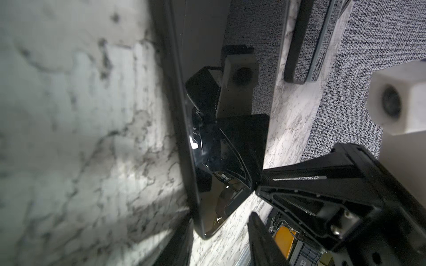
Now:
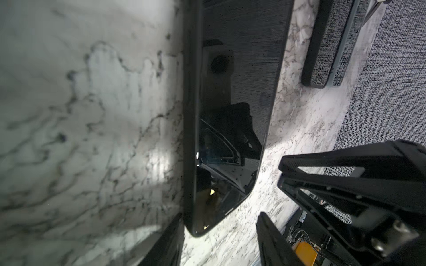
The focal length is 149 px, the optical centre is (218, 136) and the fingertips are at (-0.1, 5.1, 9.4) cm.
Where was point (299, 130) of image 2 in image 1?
[281, 126]
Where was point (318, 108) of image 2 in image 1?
[297, 103]
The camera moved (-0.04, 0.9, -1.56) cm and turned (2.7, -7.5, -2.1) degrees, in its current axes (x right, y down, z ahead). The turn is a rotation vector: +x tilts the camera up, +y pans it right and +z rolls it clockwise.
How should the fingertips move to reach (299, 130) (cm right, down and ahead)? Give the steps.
In image 1: (281, 126)
Lens distortion: small
With the camera's turn undone = (281, 126) rotated by (-2.7, 7.5, 2.1) degrees = (306, 135)
Parallax in x = 306 - 299 = 7 px, too small to triangulate
Estimated depth ≈ 21.2 cm
Right of the camera = (x - centre x) · depth / focal length = (299 - 218) · 21.2 / 149 = 11.5 cm
Down from the camera = (y - centre y) · depth / focal length = (130 - 136) · 21.2 / 149 = -0.9 cm
From the fingertips = (right, down, depth) - fingertips = (11.5, -0.9, 21.2) - (-0.1, 5.1, 9.4) = (11.6, -6.0, 11.8) cm
Would the fingertips close on that exact spot? no
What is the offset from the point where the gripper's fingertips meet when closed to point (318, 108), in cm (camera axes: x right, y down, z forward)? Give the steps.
In image 1: (297, 103)
Lens distortion: small
With the camera's turn undone = (297, 103) rotated by (-2.7, 7.5, 2.1) degrees = (324, 111)
Parallax in x = 324 - 318 = 6 px, too small to triangulate
Estimated depth ≈ 24.8 cm
Right of the camera ≈ 16.6 cm
Down from the camera ≈ -4.4 cm
From the fingertips = (right, down, depth) - fingertips = (16.6, -4.4, 24.8) - (-0.1, 5.1, 9.4) = (16.7, -9.5, 15.4) cm
Would the fingertips close on that exact spot? no
